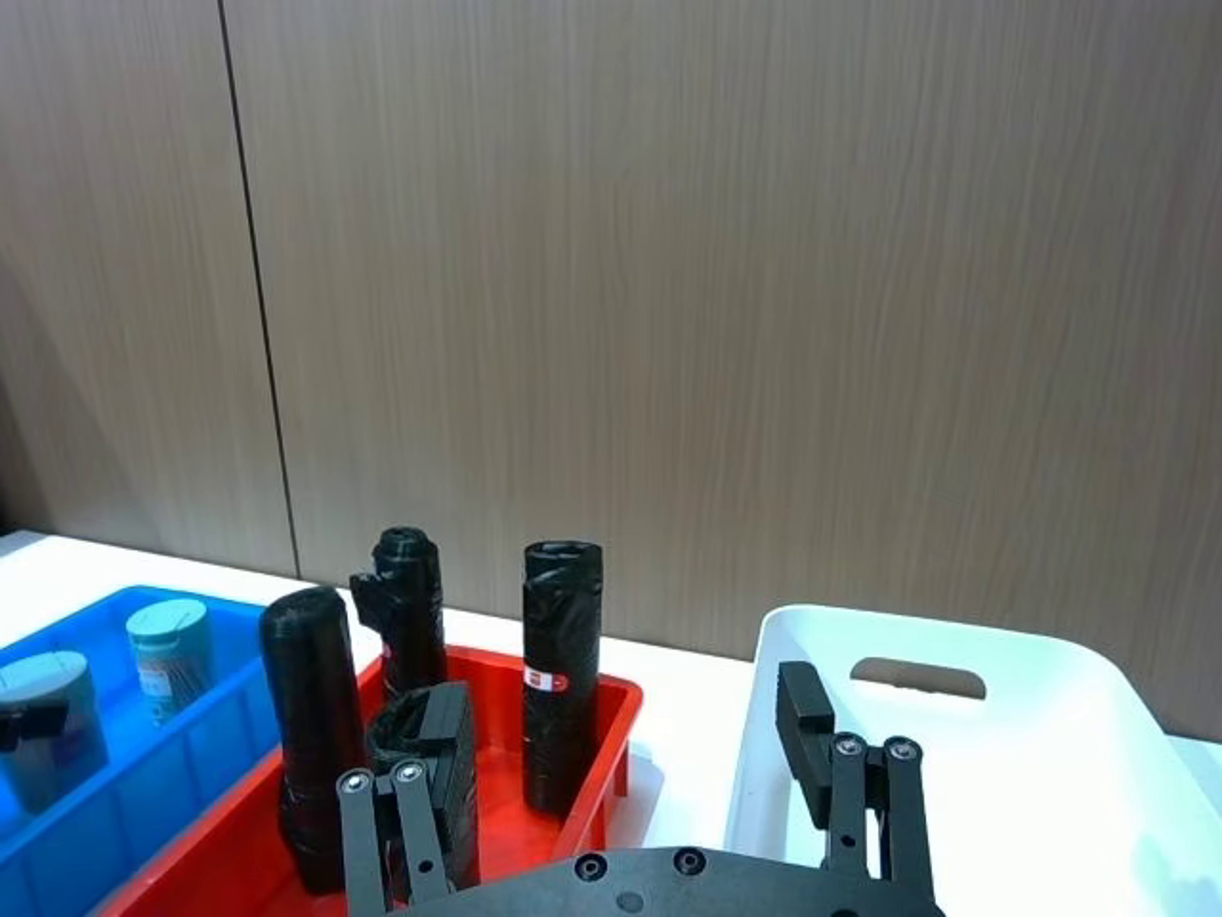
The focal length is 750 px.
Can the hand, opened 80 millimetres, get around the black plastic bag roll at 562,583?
Yes.
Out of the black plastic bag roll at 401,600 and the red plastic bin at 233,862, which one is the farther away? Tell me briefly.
That's the black plastic bag roll.
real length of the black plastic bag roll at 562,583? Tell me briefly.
I'd put the black plastic bag roll at 562,583 at 162 millimetres.
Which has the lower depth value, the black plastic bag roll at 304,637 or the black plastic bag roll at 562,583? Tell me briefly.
The black plastic bag roll at 304,637 sits closer.
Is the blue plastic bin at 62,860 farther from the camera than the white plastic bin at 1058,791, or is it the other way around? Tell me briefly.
It's the white plastic bin.
